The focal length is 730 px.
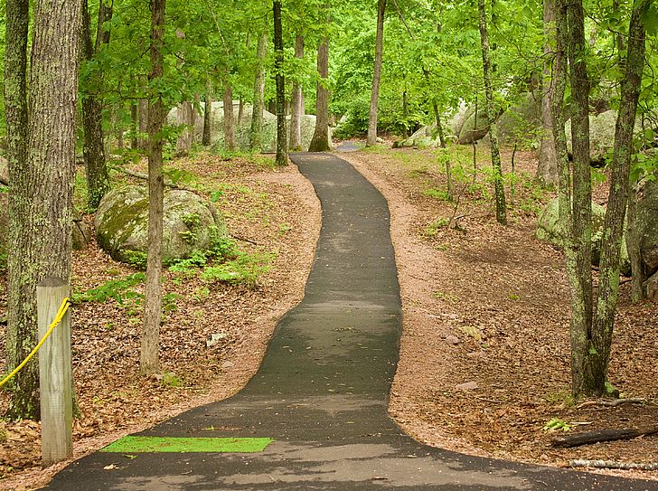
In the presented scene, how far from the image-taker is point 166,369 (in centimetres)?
1097

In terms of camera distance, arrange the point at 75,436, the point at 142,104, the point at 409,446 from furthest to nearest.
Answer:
the point at 142,104, the point at 75,436, the point at 409,446

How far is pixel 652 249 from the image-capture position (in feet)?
53.7

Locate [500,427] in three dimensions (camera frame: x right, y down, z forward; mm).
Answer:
(1809, 1919, 7708)

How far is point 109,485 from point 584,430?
14.7 feet

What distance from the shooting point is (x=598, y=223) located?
2061 centimetres

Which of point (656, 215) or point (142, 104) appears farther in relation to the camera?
point (142, 104)

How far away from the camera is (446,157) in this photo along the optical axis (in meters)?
21.6

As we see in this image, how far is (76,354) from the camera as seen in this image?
11.3 metres

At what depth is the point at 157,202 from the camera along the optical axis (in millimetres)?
10453

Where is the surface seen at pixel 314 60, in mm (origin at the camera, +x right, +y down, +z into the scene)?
(-790, -10415, 41531)

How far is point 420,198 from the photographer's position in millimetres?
24424

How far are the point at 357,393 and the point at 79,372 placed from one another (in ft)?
13.4

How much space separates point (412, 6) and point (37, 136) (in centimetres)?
2782

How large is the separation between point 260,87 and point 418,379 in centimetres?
2095

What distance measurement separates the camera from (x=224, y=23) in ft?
34.8

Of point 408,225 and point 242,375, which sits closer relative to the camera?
point 242,375

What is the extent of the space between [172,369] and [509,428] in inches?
215

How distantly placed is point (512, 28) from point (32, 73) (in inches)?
477

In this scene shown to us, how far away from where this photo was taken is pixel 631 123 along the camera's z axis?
8.15 metres

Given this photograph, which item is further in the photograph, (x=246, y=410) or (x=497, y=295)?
(x=497, y=295)

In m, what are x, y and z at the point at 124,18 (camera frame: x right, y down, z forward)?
(-3.01, -3.33, 10.85)

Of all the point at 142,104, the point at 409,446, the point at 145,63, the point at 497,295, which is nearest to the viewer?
the point at 409,446
